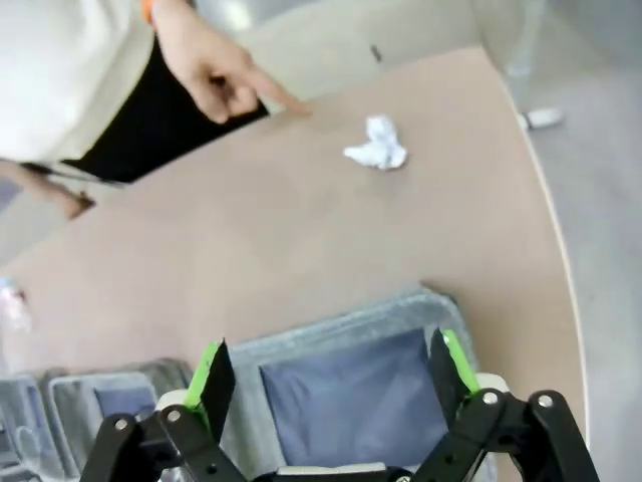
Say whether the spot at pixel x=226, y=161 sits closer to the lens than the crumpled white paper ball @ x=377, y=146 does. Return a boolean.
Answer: False
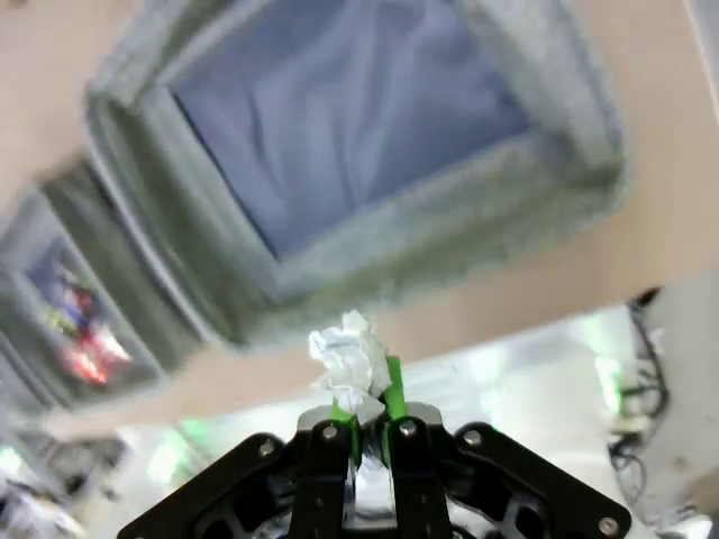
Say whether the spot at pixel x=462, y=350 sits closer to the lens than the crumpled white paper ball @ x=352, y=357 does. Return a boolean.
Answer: False
